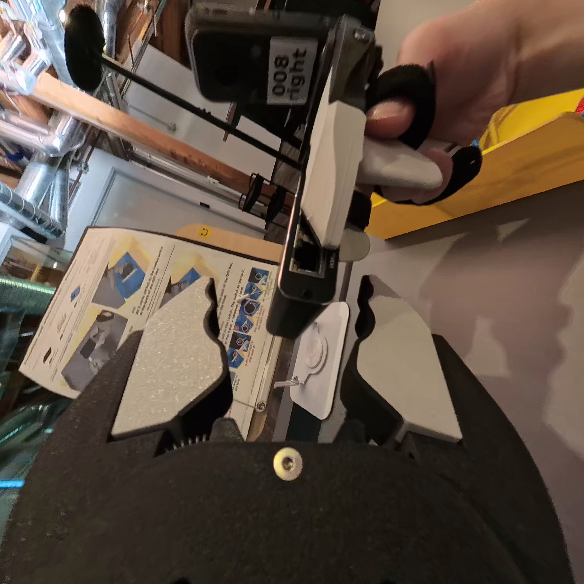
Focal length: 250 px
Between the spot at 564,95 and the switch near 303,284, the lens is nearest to the switch near 303,284.
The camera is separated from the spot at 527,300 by 9 inches.
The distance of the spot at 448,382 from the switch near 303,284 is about 2 inches.
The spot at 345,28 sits 4 inches from the camera.
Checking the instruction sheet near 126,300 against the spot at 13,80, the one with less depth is the instruction sheet near 126,300.
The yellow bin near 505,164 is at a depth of 9 inches.
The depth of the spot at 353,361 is 3 inches.
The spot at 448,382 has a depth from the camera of 3 inches.
